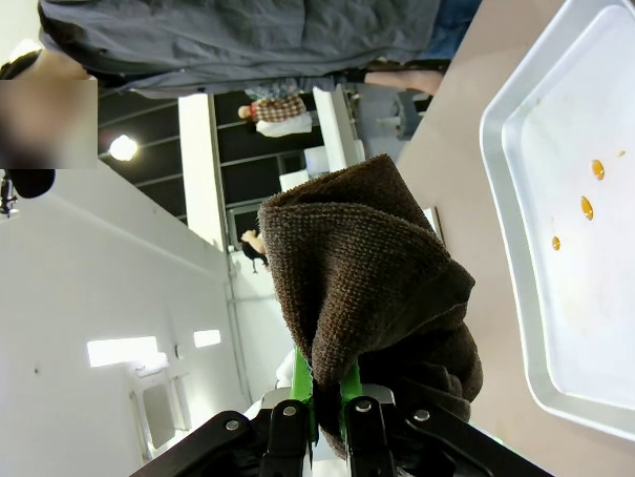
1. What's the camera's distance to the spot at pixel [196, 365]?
383.5 centimetres from the camera.
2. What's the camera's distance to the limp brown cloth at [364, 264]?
11.2 centimetres from the camera.
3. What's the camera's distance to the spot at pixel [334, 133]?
201.1 centimetres from the camera.
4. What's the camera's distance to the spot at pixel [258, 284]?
589.3 centimetres from the camera.
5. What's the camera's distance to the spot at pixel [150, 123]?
579.1 centimetres from the camera.
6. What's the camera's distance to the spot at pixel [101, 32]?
40.8 centimetres from the camera.
